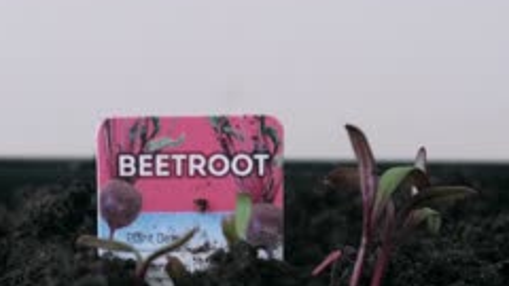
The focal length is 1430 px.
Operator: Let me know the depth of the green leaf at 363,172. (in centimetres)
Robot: 38.9 cm
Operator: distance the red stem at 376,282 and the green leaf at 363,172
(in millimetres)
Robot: 30 mm
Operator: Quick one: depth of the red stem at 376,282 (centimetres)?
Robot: 38.4 cm
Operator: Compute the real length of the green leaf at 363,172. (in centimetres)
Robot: 2.8 cm
